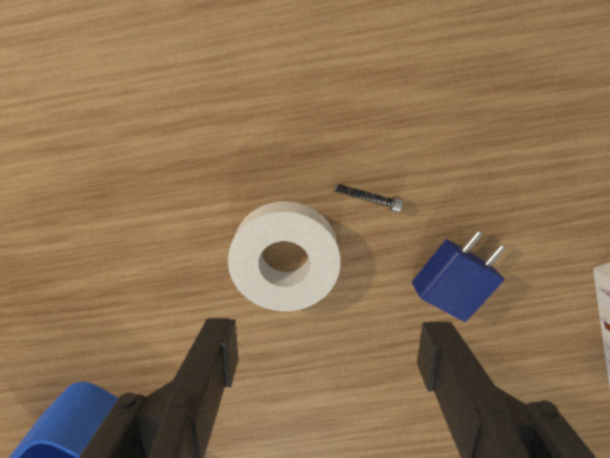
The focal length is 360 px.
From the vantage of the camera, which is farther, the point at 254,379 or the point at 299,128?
the point at 254,379

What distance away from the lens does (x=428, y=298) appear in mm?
229

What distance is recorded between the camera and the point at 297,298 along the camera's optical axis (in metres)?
0.232

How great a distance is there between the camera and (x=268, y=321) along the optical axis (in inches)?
10.31

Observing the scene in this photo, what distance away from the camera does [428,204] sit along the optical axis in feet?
0.748

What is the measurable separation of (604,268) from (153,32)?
1.035 feet

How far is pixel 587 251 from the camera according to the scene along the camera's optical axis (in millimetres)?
242

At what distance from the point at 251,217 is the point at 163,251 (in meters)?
0.069

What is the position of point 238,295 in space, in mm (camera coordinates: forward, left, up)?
(253, 46, -46)

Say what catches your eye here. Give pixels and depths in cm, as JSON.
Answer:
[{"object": "plug", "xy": [459, 278], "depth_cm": 22.3}, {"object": "bolt", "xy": [371, 197], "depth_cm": 21.8}]

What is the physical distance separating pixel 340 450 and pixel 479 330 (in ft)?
0.528

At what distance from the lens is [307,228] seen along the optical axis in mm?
213

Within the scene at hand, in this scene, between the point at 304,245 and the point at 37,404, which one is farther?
the point at 37,404

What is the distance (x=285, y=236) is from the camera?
0.705 feet

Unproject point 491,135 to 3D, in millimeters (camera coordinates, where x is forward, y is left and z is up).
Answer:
(212, -109, 55)

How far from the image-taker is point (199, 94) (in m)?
0.202

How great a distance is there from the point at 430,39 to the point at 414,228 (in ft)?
0.356

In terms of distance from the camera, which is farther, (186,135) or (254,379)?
(254,379)
